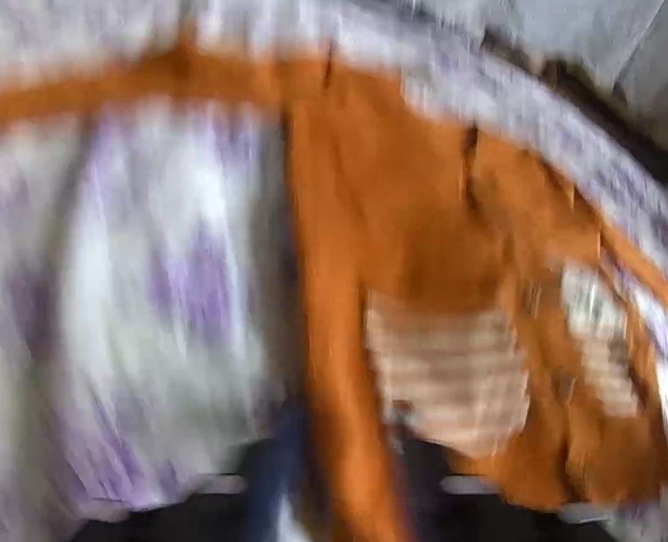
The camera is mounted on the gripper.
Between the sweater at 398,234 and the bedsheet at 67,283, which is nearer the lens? That's the bedsheet.
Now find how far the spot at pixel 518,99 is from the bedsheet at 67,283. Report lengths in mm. About 593 mm apart.
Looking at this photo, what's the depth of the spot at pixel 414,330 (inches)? It's 6.9 in away.
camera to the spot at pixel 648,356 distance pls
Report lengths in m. The camera is 0.224 m from the spot at pixel 648,356.
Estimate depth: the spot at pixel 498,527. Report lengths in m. 0.066 m or so.
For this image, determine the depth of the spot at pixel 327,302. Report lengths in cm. It's about 16.4 cm away.
